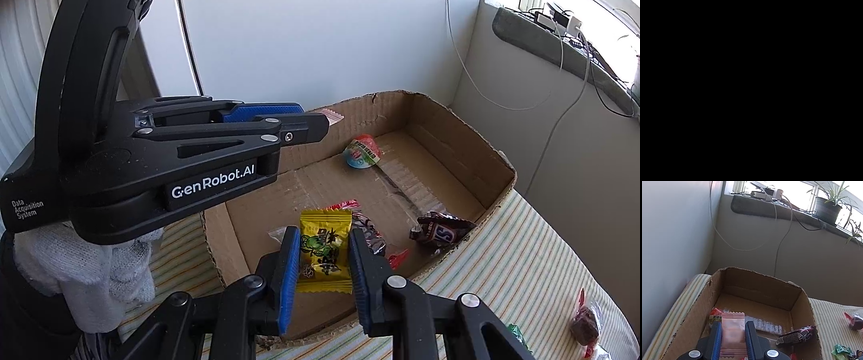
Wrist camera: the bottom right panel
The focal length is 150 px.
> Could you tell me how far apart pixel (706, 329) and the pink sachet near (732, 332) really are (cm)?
about 11.9 cm
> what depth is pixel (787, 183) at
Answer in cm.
about 117.2 cm
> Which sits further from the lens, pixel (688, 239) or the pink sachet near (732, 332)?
pixel (688, 239)
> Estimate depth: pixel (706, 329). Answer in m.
about 0.207 m
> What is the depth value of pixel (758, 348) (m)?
about 0.080 m
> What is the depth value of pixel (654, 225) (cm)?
about 16.2 cm
